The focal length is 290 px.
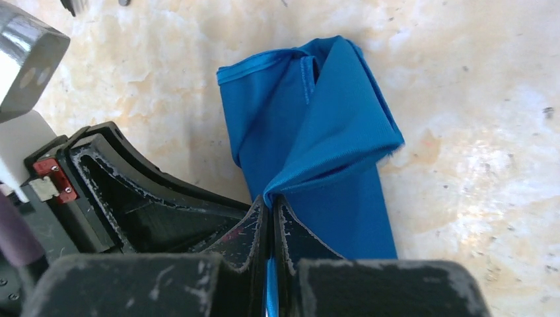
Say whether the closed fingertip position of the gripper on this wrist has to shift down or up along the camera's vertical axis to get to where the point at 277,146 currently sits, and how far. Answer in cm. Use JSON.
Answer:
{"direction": "up", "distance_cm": 2.9}

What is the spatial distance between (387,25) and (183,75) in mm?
146

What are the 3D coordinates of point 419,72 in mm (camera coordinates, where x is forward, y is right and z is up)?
(159, 78, 49)

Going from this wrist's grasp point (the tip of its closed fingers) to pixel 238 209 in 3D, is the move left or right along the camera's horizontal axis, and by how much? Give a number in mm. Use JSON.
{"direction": "left", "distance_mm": 23}

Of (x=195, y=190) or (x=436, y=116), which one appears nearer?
(x=436, y=116)

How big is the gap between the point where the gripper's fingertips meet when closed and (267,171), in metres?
0.043

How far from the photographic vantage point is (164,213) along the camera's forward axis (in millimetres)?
146

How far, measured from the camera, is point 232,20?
0.194 metres

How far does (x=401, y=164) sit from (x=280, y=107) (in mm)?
81

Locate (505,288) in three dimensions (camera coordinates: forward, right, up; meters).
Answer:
(0.160, 0.128, -0.073)

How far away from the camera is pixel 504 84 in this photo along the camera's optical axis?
14.6 centimetres

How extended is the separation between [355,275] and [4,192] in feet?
0.479

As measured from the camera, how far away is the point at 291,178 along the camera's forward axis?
0.432 feet

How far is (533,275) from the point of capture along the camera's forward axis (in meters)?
0.155

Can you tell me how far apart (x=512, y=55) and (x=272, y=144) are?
0.137m

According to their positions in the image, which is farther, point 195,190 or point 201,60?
point 201,60

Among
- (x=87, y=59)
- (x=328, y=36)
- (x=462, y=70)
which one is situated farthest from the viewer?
(x=87, y=59)

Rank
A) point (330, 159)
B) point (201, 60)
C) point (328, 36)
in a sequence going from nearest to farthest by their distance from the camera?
1. point (330, 159)
2. point (328, 36)
3. point (201, 60)

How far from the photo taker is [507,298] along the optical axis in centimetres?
16.1

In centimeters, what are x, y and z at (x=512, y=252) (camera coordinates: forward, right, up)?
(15.6, 12.9, -5.1)

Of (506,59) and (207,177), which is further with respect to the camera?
(207,177)

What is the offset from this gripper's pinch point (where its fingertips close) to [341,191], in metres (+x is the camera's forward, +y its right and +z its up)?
(0.027, 0.041, 0.001)

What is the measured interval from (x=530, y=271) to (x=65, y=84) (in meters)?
0.380

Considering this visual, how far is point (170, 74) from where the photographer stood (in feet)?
0.722

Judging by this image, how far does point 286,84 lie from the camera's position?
174 millimetres

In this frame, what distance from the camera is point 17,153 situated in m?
0.115

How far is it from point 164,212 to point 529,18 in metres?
0.206
